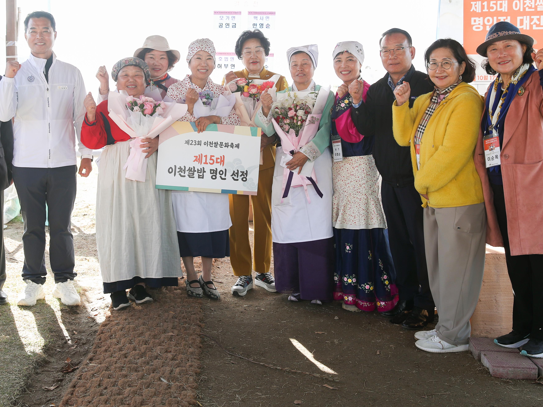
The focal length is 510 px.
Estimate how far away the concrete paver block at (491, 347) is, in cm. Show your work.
Edges: (469, 349), (519, 351)
True size ≈ 29.7 cm
Size in the image = √((519 - 469)² + (351 - 349)²) = 50 px
Distance = focal length × true size / size in the image = 510 × 29.7 / 50 = 302.9 cm
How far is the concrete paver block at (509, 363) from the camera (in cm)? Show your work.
Edges: (482, 363), (537, 367)
True size ≈ 30.2 cm
Size in the image = √((537 - 482)² + (367 - 363)²) = 55 px
Distance = focal length × true size / size in the image = 510 × 30.2 / 55 = 280.0 cm
